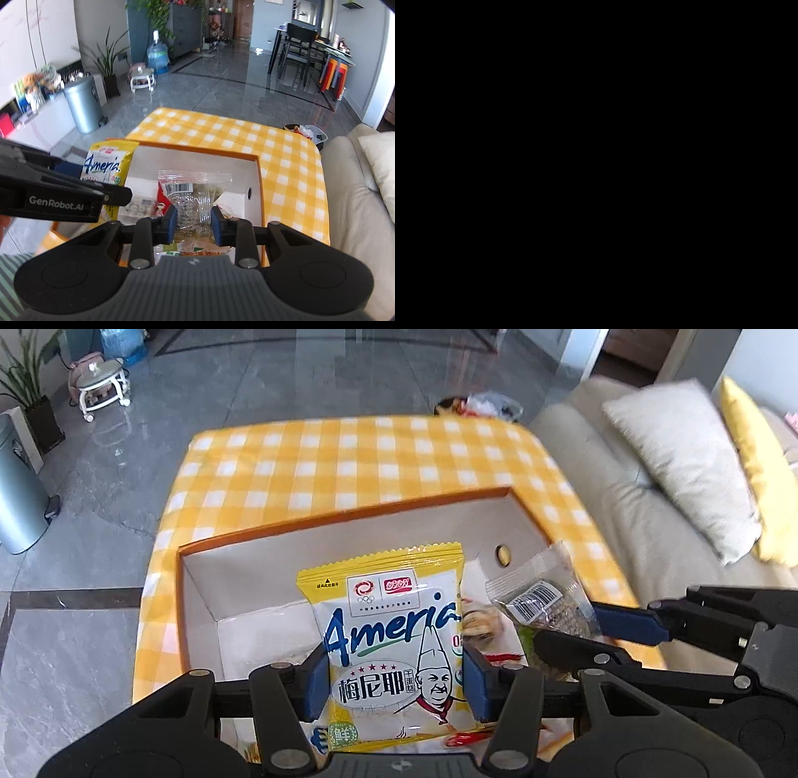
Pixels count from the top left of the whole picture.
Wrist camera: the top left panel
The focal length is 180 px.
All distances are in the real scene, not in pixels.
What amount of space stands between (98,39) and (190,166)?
6.297 feet

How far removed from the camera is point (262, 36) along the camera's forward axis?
335.5cm

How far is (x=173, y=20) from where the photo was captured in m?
1.928

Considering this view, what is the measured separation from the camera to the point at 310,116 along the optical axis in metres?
1.518

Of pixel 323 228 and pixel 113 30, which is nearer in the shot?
pixel 323 228

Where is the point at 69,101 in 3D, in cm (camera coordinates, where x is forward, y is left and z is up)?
(103.5, 89.8, 46.9)

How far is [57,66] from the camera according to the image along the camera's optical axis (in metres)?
1.074

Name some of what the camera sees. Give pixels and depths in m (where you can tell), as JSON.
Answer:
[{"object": "yellow-checked table", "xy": [284, 158], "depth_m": 0.465}, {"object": "clear barcoded packet", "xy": [195, 192]}]

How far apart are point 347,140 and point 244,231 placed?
31.98 inches

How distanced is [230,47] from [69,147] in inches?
159.93

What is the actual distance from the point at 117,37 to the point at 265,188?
7.193 ft

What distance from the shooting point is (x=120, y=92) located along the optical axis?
173.4cm

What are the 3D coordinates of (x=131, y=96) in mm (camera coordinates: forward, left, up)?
(1658, 631, 695)

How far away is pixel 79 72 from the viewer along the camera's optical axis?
1.241 m

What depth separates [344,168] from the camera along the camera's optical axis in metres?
0.508

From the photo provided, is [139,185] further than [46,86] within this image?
No

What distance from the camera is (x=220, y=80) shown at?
1.989 m

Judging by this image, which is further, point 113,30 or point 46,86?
point 113,30
